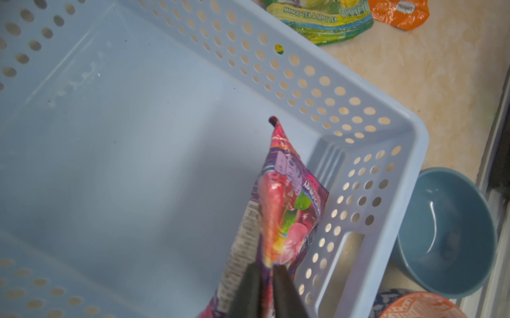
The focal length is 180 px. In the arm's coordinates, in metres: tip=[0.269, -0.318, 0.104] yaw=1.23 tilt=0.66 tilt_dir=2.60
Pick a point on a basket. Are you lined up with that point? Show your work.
Basket: pixel (144, 89)
Going straight down, the gripper lands at: (261, 268)
Error right in the image: about -0.106 m
Error up in the image: about 0.137 m
Image right, in the arm's axes = (cos(yaw), sin(yaw)) = (cos(1.23), sin(1.23)) = (0.334, 0.942)
Image up, in the arm's axes = (-sin(yaw), cos(yaw)) = (-0.942, 0.334)
Move = error right * image right + error up * image up = -0.106 * (0.334, 0.942) + 0.137 * (-0.942, 0.334) = (-0.164, -0.054) m
Goal = tip + move = (0.269, -0.318) + (-0.164, -0.054) = (0.105, -0.372) m
Length of the move = sqrt((-0.164)^2 + (-0.054)^2) = 0.173 m
Lined up (within 0.02 m)? 0.173 >= 0.02, so no
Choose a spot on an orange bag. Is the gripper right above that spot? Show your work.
Orange bag: pixel (404, 14)
Going straight down, the gripper lands at: (261, 268)
Error right in the image: about 0.208 m
Error up in the image: about 0.265 m
Image right, in the arm's axes = (cos(yaw), sin(yaw)) = (cos(1.23), sin(1.23)) = (0.334, 0.942)
Image up, in the arm's axes = (-sin(yaw), cos(yaw)) = (-0.942, 0.334)
Move = error right * image right + error up * image up = 0.208 * (0.334, 0.942) + 0.265 * (-0.942, 0.334) = (-0.180, 0.284) m
Goal = tip + move = (0.269, -0.318) + (-0.180, 0.284) = (0.089, -0.034) m
Length of the move = sqrt((-0.180)^2 + 0.284^2) = 0.336 m
Lined up (within 0.02 m)? 0.336 >= 0.02, so no
